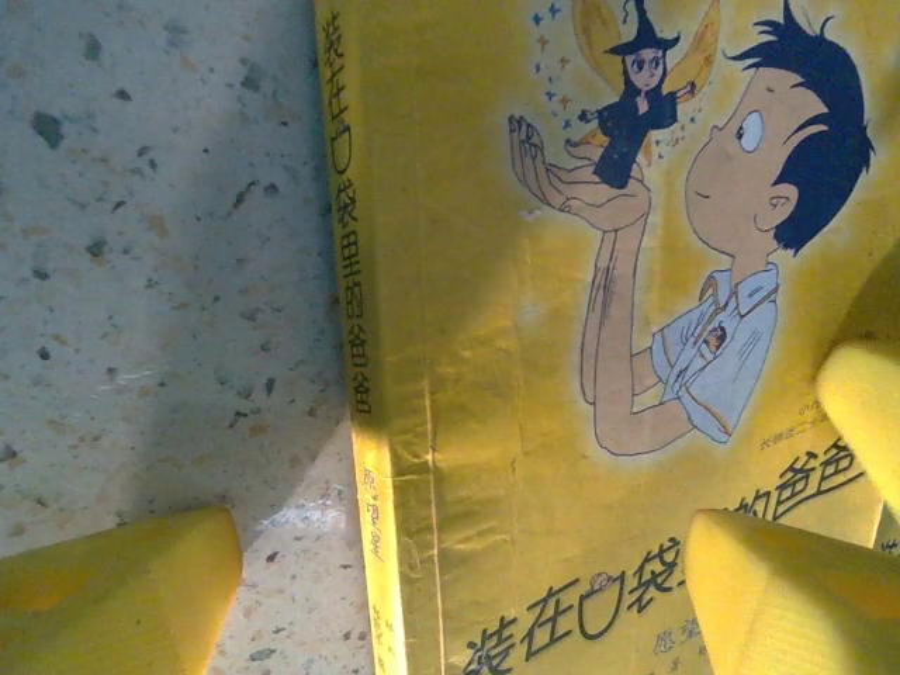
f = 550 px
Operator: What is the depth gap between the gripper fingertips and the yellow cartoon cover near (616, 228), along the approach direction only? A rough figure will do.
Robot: 29 mm forward.
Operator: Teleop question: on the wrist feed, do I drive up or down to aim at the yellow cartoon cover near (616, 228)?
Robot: Move up in the image.
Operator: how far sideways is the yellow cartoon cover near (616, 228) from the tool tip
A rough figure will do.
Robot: Roughly 28 mm right for the yellow cartoon cover near (616, 228).
